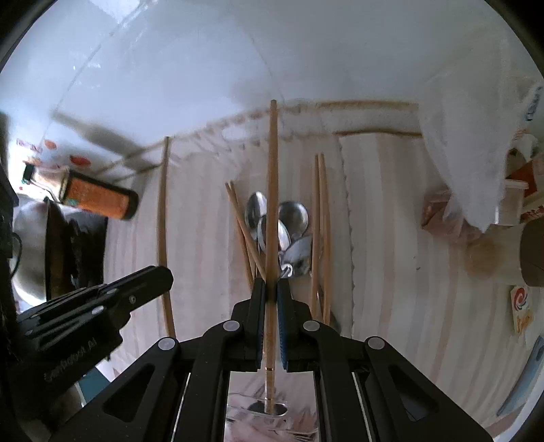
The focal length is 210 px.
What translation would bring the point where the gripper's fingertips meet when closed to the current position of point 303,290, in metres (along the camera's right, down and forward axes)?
(0.029, 0.023, 0.067)

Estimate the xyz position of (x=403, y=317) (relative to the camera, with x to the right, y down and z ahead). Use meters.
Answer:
(0.125, 0.084, 0.158)

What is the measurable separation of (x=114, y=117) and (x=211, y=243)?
0.20 meters

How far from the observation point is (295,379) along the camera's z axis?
0.18 metres

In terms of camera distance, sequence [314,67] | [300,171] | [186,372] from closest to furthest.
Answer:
[186,372]
[314,67]
[300,171]

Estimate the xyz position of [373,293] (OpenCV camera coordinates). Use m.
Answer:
(0.094, 0.060, 0.172)

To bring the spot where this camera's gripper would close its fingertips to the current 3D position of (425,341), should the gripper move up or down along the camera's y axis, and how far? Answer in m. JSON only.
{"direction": "down", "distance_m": 0.075}

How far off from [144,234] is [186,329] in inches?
6.19

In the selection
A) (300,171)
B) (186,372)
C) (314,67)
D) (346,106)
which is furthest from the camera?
(300,171)

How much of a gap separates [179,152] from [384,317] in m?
0.31

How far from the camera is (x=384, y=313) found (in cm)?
16.5

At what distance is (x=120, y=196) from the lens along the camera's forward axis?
0.934 feet

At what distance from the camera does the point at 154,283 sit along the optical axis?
4.52 inches

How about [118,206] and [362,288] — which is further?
[118,206]

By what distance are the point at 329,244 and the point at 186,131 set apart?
204 mm

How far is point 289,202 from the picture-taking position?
21.2 cm

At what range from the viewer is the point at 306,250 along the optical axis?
0.655ft

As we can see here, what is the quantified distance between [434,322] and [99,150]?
497 millimetres

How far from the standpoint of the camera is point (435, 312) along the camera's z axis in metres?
0.15

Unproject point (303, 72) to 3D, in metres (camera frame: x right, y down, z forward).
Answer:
(0.025, -0.122, 0.130)

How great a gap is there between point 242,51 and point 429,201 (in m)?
0.21

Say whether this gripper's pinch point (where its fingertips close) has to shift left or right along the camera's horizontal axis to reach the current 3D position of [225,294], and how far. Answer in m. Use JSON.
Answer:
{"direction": "left", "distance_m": 0.052}

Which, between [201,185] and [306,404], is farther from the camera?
[201,185]

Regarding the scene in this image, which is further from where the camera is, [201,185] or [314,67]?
[201,185]

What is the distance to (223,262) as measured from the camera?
0.751 feet

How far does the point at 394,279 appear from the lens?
0.17 metres

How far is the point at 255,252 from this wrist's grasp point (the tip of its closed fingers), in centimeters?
8.8
